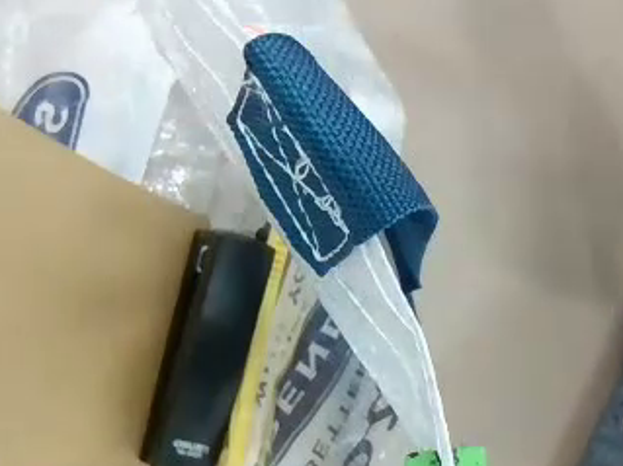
[request] The navy strap near [321, 170] closer than 40 centimeters to the lens? (yes/no)
[reply] yes
[request] Quick one: depth of the spot at pixel [395, 94]? Reply in plain English.
[reply] The spot at pixel [395, 94] sits about 38.3 centimeters away.
[request] Distance of the spot at pixel [10, 77] from the lens? Reply in plain English.
[reply] Around 38.1 centimeters.
[request] Which of these is closer to the viewer: the spot at pixel [301, 435] or the spot at pixel [122, 39]? Reply in plain English.
[reply] That would be the spot at pixel [301, 435].
[request] Is the spot at pixel [174, 184] nearer the camera than the spot at pixel [366, 258] is? (yes/no)
[reply] no
[request] What's the depth of the spot at pixel [200, 180] in this frame? Reply in plain English.
[reply] Roughly 37.0 centimeters from the viewpoint.
[request] how far apart the spot at pixel [174, 184] and the navy strap near [321, 170]
Reply in plain English.
[reply] roughly 23.6 centimeters
